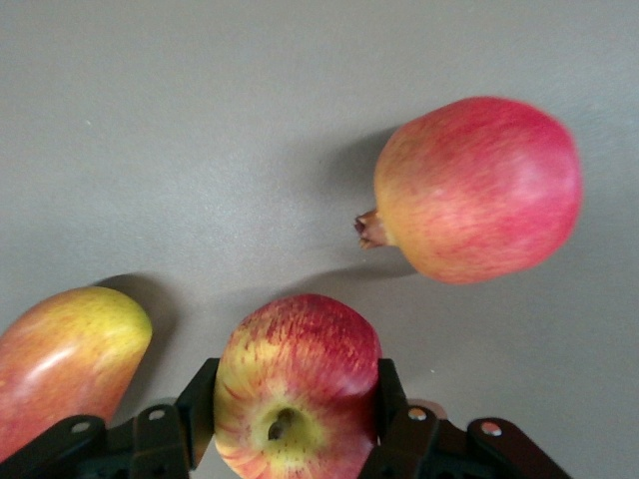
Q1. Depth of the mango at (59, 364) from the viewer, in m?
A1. About 0.164 m

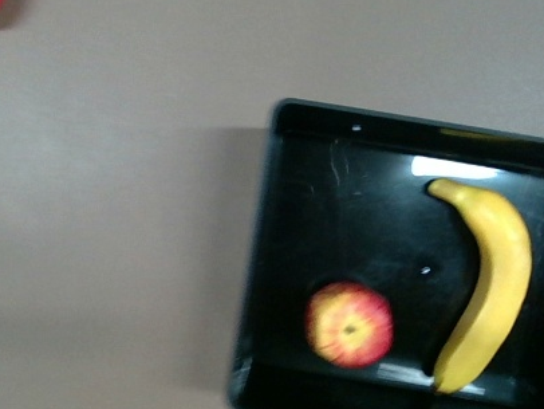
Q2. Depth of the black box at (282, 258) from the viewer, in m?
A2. About 0.483 m

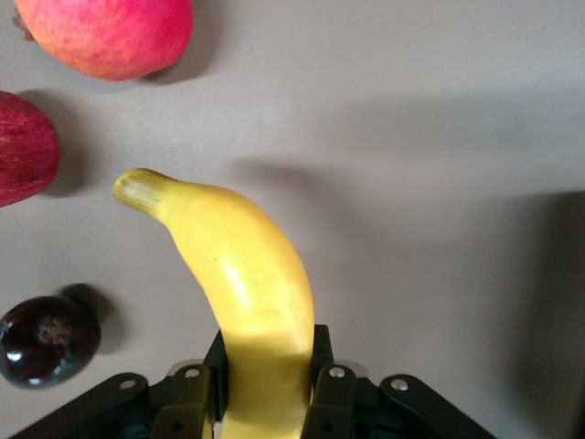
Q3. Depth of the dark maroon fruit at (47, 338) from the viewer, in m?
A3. About 0.219 m

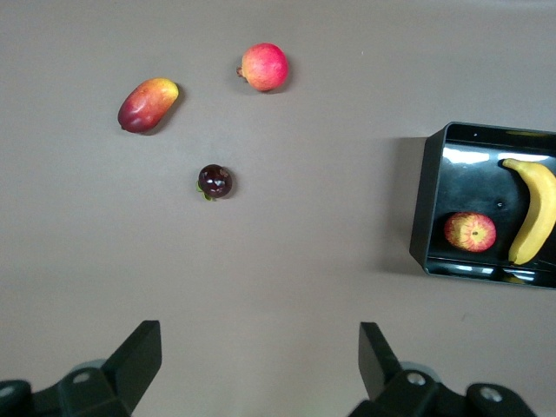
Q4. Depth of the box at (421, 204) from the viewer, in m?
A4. About 0.583 m

